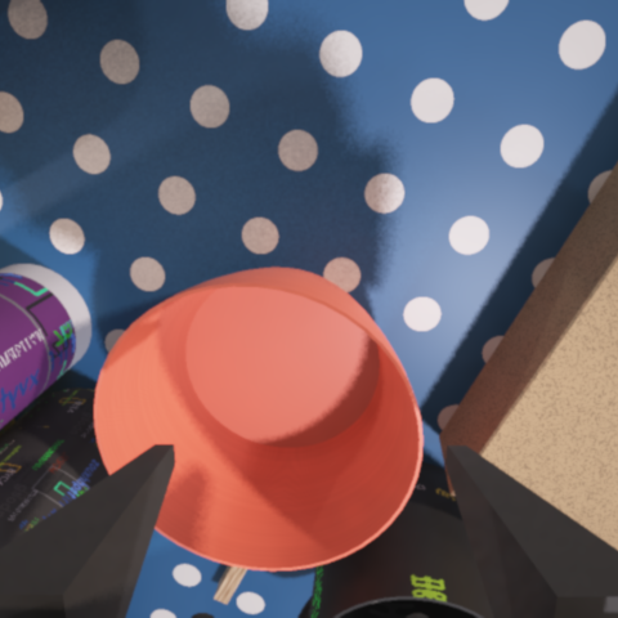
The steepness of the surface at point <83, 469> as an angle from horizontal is 90°.
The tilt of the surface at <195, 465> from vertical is 12°.
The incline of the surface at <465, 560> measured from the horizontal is 90°.
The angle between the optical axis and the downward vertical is 21°.
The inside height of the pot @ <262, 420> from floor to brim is 6.3 cm.
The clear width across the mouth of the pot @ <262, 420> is 11.6 cm.
